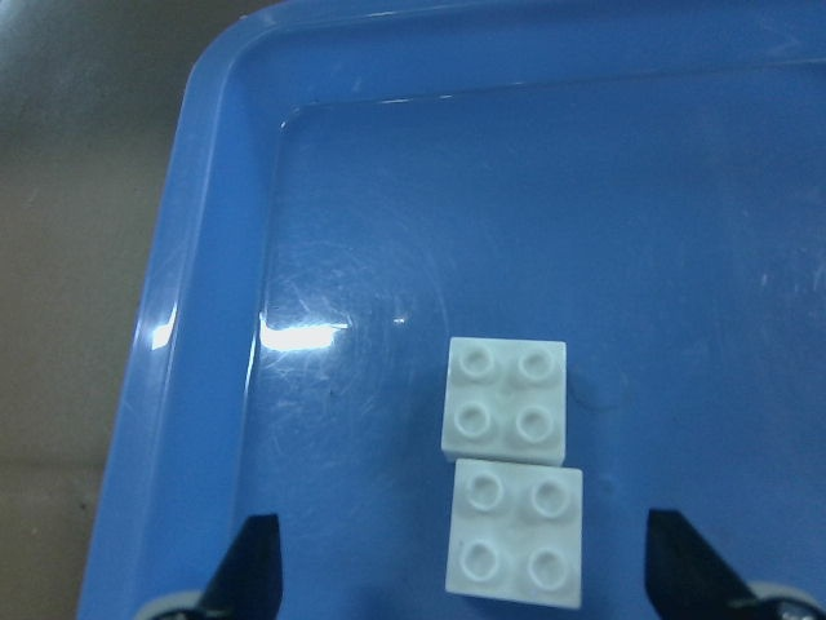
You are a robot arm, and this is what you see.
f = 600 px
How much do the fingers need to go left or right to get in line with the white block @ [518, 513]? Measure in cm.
1.4 right

